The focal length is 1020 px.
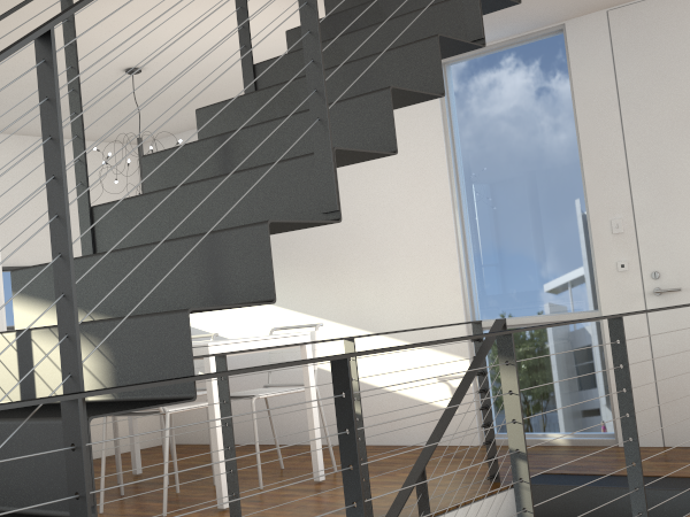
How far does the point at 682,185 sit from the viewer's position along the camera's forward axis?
503cm

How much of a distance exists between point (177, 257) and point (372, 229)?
397 cm

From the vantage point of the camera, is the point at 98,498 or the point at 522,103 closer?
the point at 98,498

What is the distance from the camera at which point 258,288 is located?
82.0 inches

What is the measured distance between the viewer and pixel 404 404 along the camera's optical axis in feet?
19.8

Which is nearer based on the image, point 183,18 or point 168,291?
point 168,291

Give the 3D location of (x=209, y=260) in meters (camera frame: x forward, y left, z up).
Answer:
(2.17, 0.29, 0.00)

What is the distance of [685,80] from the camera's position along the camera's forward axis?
5004mm

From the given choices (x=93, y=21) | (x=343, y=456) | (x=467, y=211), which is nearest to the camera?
(x=343, y=456)

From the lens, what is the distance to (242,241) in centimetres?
211

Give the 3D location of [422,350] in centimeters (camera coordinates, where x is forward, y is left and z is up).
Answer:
(596, -45, -53)

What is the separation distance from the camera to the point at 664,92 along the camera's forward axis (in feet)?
16.6

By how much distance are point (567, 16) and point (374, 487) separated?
2573 mm

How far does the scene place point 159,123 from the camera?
22.2 feet

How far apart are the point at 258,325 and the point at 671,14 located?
3.20 metres

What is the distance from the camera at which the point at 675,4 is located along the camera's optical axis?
503 centimetres

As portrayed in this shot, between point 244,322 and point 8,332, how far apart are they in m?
4.61

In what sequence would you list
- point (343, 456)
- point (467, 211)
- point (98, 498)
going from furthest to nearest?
point (467, 211), point (98, 498), point (343, 456)

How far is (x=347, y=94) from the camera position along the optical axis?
2.86 meters

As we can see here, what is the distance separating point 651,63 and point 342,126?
9.90 feet

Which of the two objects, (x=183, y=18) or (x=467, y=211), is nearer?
(x=183, y=18)

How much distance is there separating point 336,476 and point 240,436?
1.87 metres

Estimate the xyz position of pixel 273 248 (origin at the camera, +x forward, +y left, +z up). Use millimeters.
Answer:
(6655, 472, 64)
